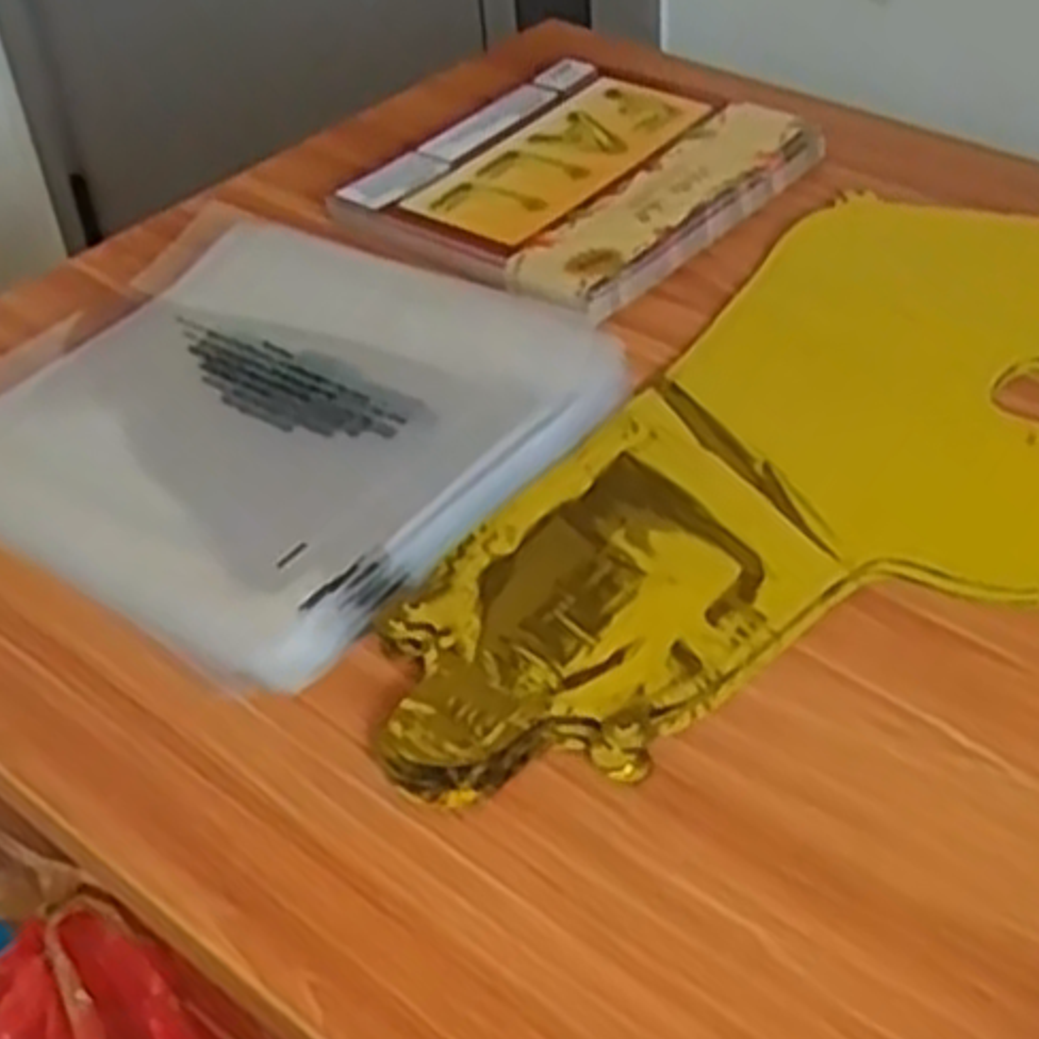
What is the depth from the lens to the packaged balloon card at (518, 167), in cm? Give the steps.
Edge pixels: (329, 209), (822, 140)
Real size across the view ≈ 24.4 cm
Size in pixels = √((822 - 329)² + (209 - 140)²) = 498 px
Focal length ≈ 1450 px
Depth = focal length · real size / size in pixels = 1450 · 24.4 / 498 = 71.0 cm
